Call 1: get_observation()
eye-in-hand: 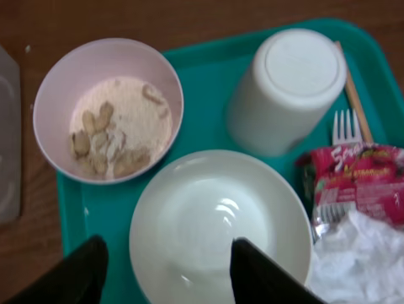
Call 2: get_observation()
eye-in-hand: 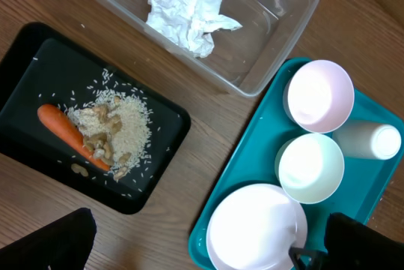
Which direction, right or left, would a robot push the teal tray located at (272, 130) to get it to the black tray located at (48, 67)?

left

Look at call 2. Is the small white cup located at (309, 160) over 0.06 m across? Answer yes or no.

yes

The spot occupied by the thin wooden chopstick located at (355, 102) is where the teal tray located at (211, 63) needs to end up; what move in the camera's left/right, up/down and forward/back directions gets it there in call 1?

0.123 m to the right; 0.044 m down; 0.029 m back

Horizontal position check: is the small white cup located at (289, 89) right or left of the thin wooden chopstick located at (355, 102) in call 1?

left

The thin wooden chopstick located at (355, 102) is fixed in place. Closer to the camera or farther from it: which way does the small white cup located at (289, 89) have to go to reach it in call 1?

farther

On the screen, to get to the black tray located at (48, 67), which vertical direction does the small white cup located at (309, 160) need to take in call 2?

up

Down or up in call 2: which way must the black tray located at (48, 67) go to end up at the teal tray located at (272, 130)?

down

